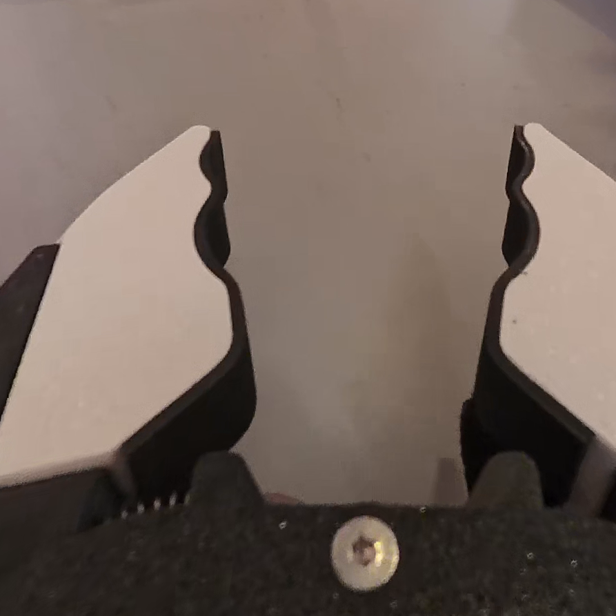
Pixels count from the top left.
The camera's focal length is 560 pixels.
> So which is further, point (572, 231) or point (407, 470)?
Point (407, 470)
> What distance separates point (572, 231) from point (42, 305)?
81 millimeters
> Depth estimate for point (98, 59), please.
290 millimeters
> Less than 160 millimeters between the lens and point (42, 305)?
Yes
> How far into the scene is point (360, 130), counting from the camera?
269 millimeters
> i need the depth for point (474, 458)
188 millimeters
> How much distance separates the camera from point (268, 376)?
202 millimeters
